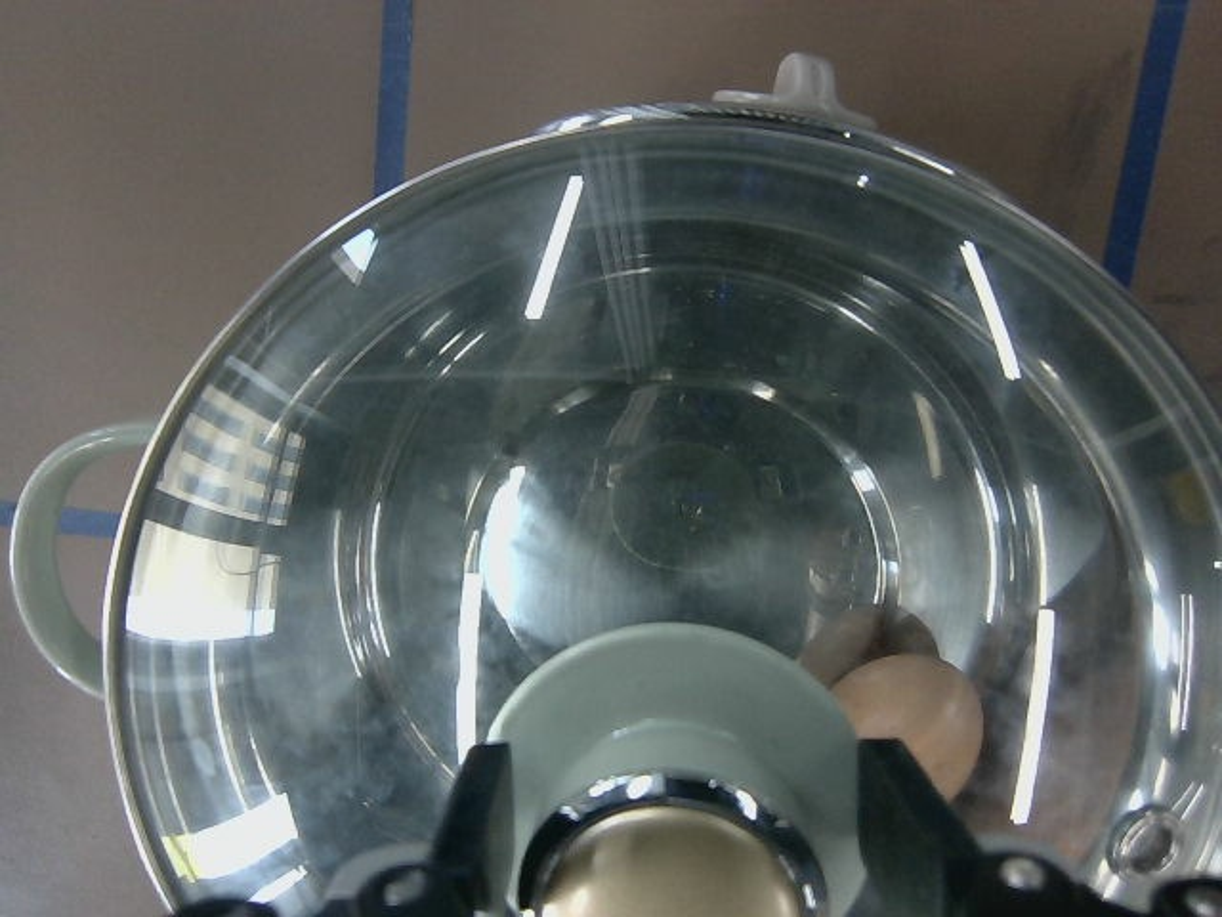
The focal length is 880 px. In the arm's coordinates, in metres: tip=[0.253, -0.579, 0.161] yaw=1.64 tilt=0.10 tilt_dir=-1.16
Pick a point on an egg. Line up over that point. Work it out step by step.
Egg: at (913, 698)
Where the gripper would land: (691, 601)
Offset right in the picture ≈ 0.060 m
Offset up in the picture ≈ -0.017 m
Picture right, in the arm's axes = (cos(yaw), sin(yaw)) = (cos(1.64), sin(1.64)) = (-0.069, 0.998)
Picture up, in the arm's axes = (-sin(yaw), cos(yaw)) = (-0.998, -0.069)
Move = offset right * picture right + offset up * picture up = 0.060 * (-0.069, 0.998) + (-0.017) * (-0.998, -0.069) = (0.013, 0.061) m
Target = tip + move = (0.253, -0.579) + (0.013, 0.061) = (0.266, -0.518) m
Distance to move = sqrt(0.013^2 + 0.061^2) = 0.062 m
Lined up before moving (within 0.02 m)? 0.062 >= 0.02, so no
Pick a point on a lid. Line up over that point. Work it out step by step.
Lid: at (760, 381)
Where the gripper would land: (691, 601)
Offset right in the picture ≈ 0.019 m
Offset up in the picture ≈ 0.069 m
Picture right, in the arm's axes = (cos(yaw), sin(yaw)) = (cos(1.64), sin(1.64)) = (-0.069, 0.998)
Picture up, in the arm's axes = (-sin(yaw), cos(yaw)) = (-0.998, -0.069)
Move = offset right * picture right + offset up * picture up = 0.019 * (-0.069, 0.998) + 0.069 * (-0.998, -0.069) = (-0.070, 0.014) m
Target = tip + move = (0.253, -0.579) + (-0.070, 0.014) = (0.183, -0.565) m
Distance to move = sqrt((-0.070)^2 + 0.014^2) = 0.071 m
Lined up before moving (within 0.02 m)? 0.071 >= 0.02, so no
